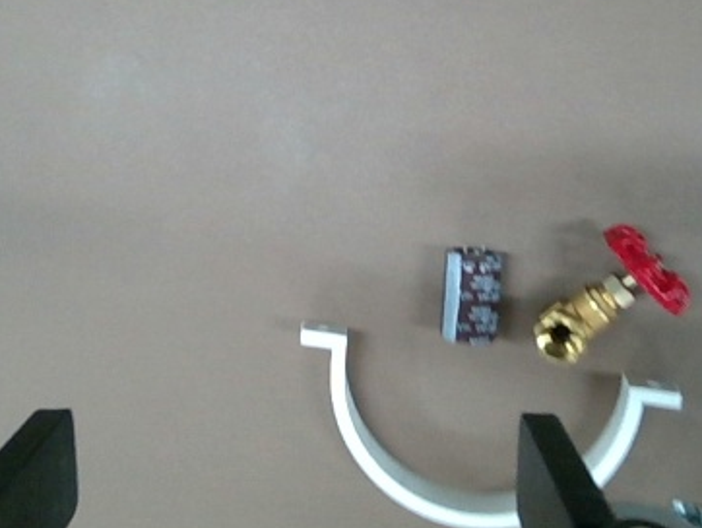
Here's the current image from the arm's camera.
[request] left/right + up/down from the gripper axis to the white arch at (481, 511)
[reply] right: 8.4cm; down: 14.0cm
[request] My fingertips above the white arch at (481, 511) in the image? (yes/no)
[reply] yes
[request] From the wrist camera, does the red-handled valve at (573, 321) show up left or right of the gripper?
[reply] right
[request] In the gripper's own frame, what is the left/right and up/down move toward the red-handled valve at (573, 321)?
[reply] right: 12.3cm; down: 3.0cm
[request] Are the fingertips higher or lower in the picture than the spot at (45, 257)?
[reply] lower
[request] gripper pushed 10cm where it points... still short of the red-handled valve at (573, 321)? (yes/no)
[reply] yes
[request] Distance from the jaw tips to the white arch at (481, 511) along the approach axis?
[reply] 22.3cm
